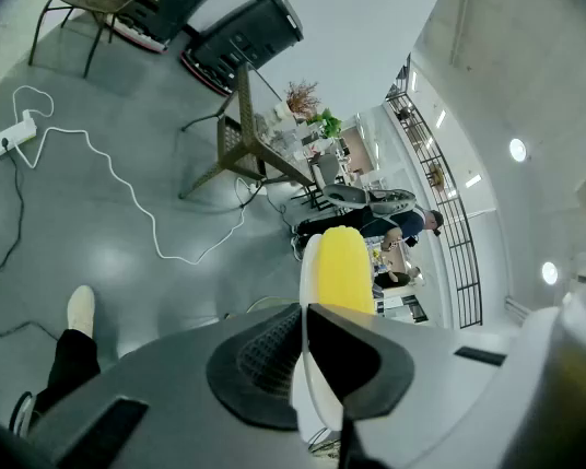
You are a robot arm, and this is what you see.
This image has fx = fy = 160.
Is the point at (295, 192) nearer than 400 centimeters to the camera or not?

yes

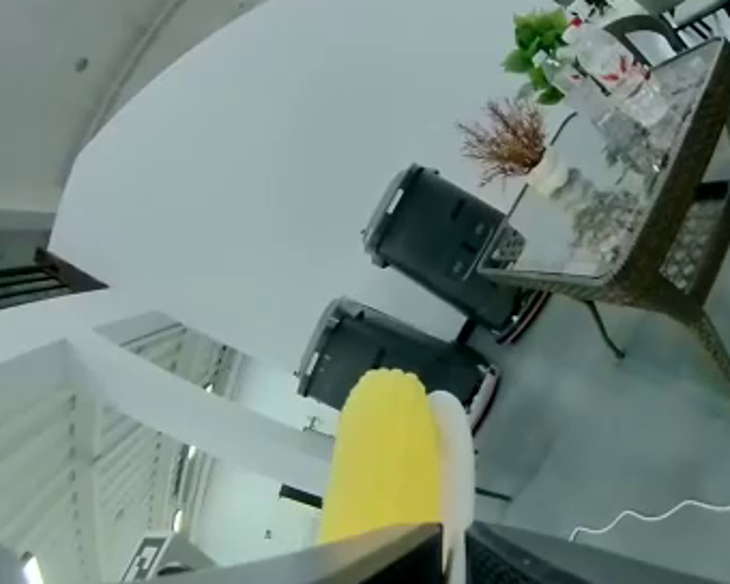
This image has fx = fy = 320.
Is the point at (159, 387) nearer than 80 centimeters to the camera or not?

no

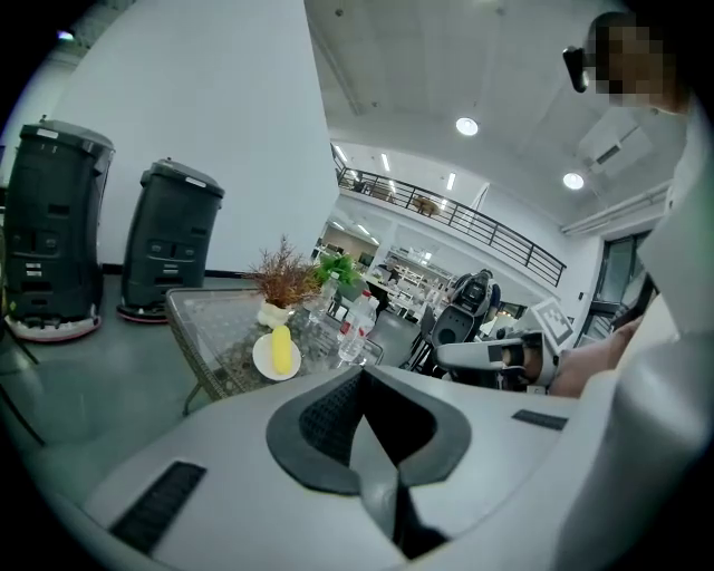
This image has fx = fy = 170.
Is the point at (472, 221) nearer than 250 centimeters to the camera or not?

no

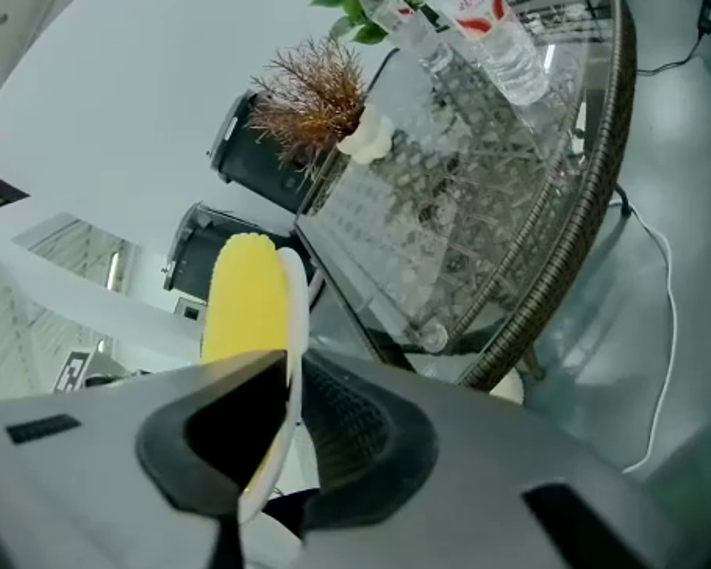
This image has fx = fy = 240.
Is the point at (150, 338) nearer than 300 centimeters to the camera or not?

yes

